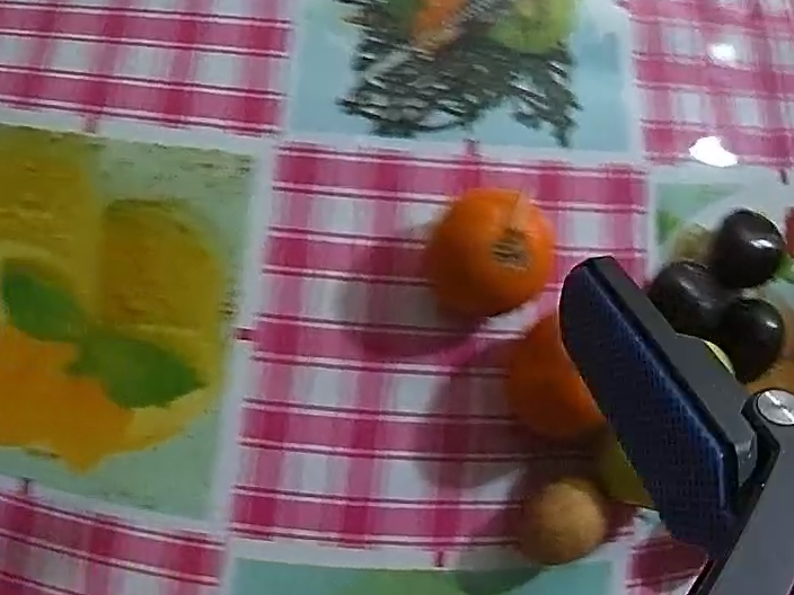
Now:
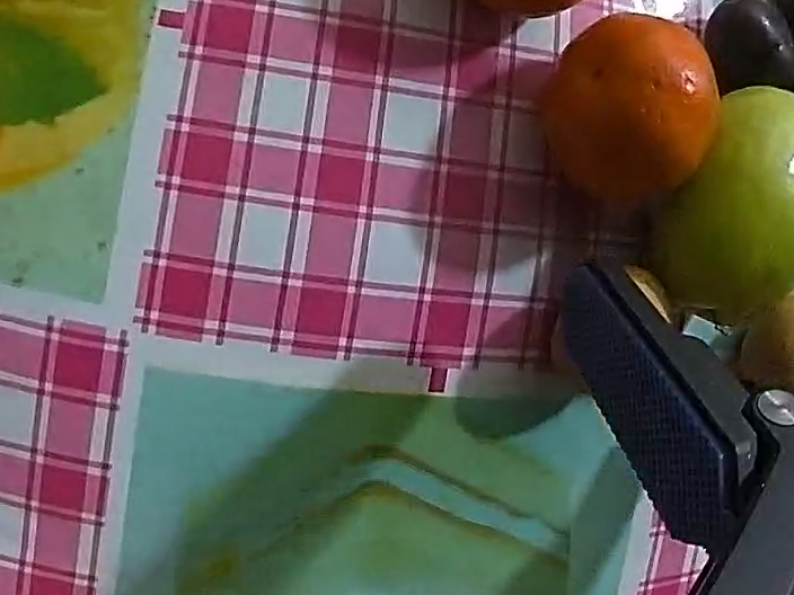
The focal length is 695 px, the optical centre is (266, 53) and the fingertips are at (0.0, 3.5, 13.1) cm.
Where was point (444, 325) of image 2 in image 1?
[445, 523]
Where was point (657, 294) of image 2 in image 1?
[597, 495]
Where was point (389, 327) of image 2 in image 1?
[405, 526]
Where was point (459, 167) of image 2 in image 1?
[450, 419]
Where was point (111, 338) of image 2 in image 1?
[212, 541]
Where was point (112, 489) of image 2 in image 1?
out of view
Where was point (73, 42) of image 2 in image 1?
[179, 352]
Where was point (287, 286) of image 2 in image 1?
[332, 504]
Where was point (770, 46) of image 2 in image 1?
[693, 304]
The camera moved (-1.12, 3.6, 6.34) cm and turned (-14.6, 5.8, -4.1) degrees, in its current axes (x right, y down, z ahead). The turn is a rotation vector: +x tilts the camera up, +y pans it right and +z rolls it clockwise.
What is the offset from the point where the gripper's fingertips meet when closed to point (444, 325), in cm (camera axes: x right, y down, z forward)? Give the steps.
Same point in image 1: (445, 523)
Lens distortion: too large to triangulate
Depth ≈ 12.5 cm
Right of the camera ≈ 3.5 cm
Down from the camera ≈ 5.3 cm
From the fingertips = (right, down, depth) - fingertips = (3.5, 5.3, 12.5) - (0.0, 3.5, 13.1) = (3.5, 1.8, -0.6) cm
Is that point where the fingertips would close? maybe
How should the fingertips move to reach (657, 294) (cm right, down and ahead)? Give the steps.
Same point in image 1: (597, 495)
Lens distortion: too large to triangulate
Depth ≈ 11.0 cm
Right of the camera ≈ 7.4 cm
Down from the camera ≈ 4.5 cm
From the fingertips = (right, down, depth) - fingertips = (7.4, 4.5, 11.0) - (0.0, 3.5, 13.1) = (7.4, 1.0, -2.1) cm
Is that point where the fingertips would close? no
